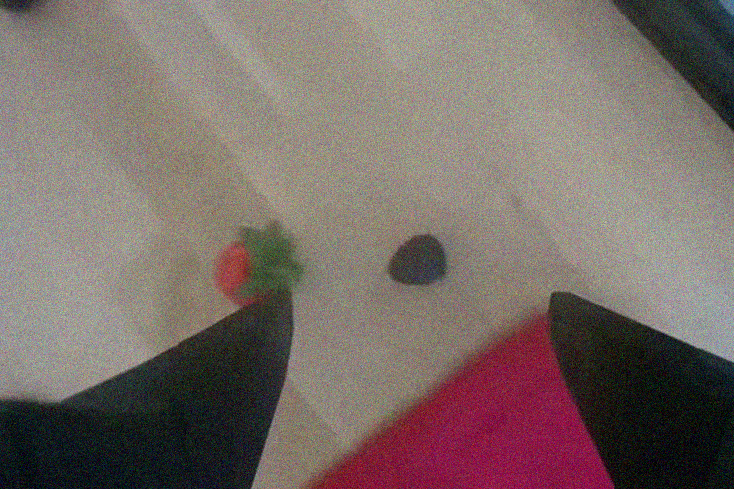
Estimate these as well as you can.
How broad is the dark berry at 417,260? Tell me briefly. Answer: A grasp on the dark berry at 417,260 requires a jaw opening of about 25mm.
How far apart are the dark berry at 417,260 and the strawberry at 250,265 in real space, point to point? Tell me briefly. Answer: The distance separating the dark berry at 417,260 and the strawberry at 250,265 is roughly 72mm.
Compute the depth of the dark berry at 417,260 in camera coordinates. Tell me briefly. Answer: In camera coordinates, the dark berry at 417,260 has a depth of 198mm.
